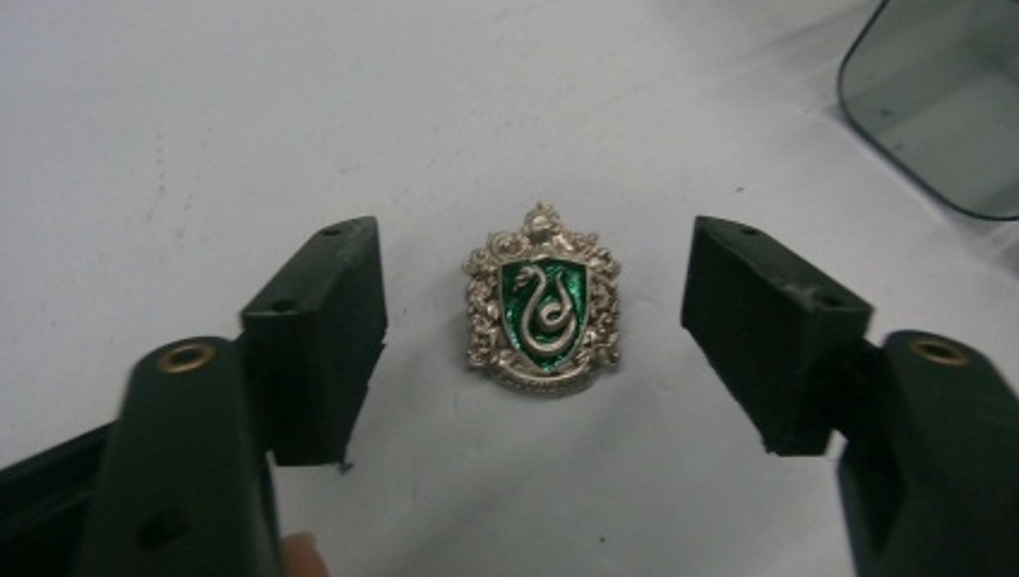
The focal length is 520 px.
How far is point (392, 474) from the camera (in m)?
0.10
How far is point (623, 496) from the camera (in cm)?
10.2
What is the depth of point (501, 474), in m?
0.10
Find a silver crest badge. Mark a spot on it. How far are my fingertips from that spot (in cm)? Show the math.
Where the fingertips would meet: at (532, 266), depth ≈ 10.8 cm
Silver crest badge: at (541, 301), depth ≈ 10.3 cm
Ahead = object depth - fingertip depth = 10.3 - 10.8 = -0.5 cm
Right of the fingertips ≈ 0.2 cm
Down from the fingertips ≈ 0.7 cm
Straight-line distance = sqrt(ahead^2 + right^2 + down^2) = sqrt((-0.5)^2 + 0.2^2 + 0.7^2) = 0.9 cm
